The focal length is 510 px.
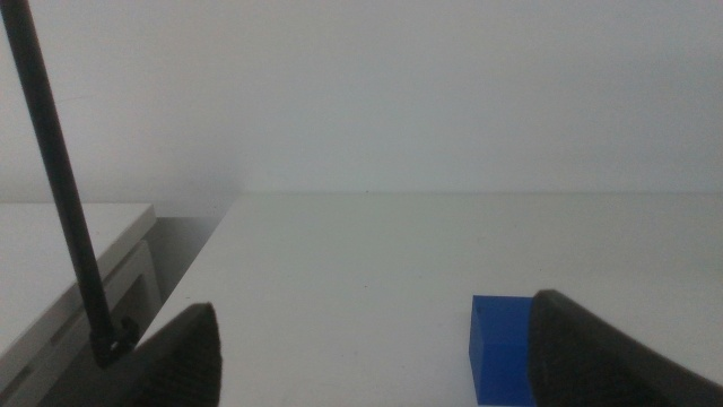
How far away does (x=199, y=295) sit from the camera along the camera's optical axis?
1.533ft

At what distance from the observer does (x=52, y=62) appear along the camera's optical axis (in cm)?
61.7

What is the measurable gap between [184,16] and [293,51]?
12.7cm

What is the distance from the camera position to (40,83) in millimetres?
394

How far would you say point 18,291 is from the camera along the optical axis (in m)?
0.490

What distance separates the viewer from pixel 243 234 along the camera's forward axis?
0.577 m

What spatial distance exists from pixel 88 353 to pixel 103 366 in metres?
0.024

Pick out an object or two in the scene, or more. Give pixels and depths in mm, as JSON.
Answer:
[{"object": "blue cube", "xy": [504, 364], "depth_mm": 312}]

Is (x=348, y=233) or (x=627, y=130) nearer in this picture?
(x=348, y=233)

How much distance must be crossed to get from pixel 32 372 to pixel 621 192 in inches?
26.13

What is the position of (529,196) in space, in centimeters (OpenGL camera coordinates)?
(20.6, 1.3, -64.9)

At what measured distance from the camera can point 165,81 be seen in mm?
620

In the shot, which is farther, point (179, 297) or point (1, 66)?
point (1, 66)

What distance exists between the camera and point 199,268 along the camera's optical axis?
0.512 meters

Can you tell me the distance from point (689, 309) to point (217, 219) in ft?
1.809

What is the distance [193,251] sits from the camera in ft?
2.389

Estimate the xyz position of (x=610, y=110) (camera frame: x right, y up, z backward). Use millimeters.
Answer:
(284, 112, -599)

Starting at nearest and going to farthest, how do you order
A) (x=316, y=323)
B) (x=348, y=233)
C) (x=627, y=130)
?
(x=316, y=323), (x=348, y=233), (x=627, y=130)
